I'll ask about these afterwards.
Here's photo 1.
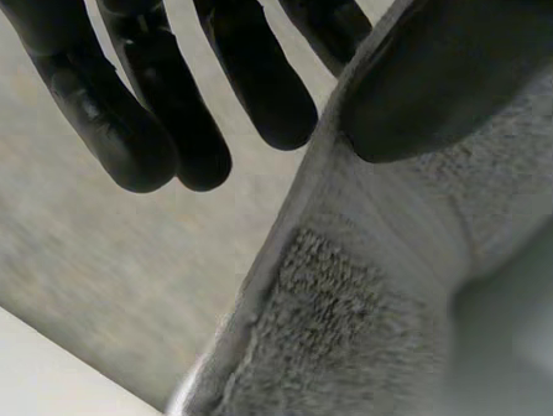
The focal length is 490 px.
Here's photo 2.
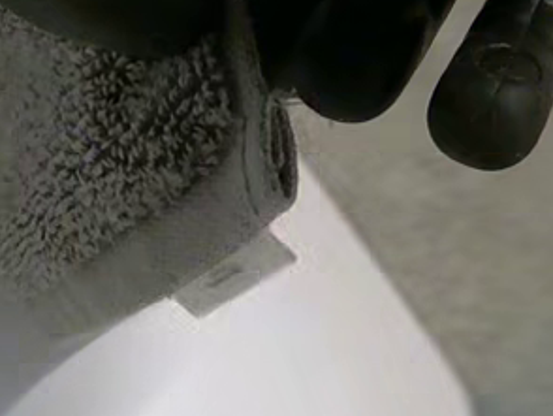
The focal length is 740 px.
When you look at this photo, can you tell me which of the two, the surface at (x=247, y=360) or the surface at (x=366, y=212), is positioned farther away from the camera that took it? the surface at (x=366, y=212)
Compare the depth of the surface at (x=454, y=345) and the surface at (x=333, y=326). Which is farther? the surface at (x=454, y=345)
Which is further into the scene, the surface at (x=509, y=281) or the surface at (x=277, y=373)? the surface at (x=509, y=281)
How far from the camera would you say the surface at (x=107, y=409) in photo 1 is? 67.0 cm
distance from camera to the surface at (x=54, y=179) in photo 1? 68.4 cm
